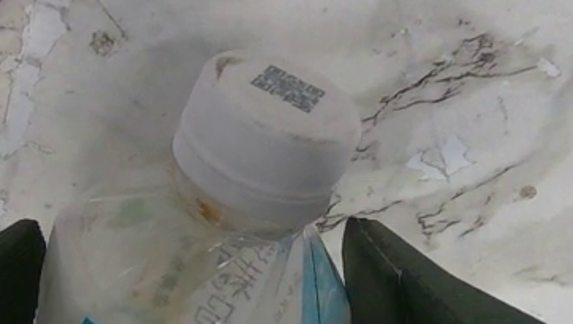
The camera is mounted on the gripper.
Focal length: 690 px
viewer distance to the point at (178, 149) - 0.111 metres
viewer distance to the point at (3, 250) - 0.116 metres
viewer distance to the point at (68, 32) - 0.140 metres
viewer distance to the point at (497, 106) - 0.162 metres
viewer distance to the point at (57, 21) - 0.139 metres
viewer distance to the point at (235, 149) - 0.107 metres
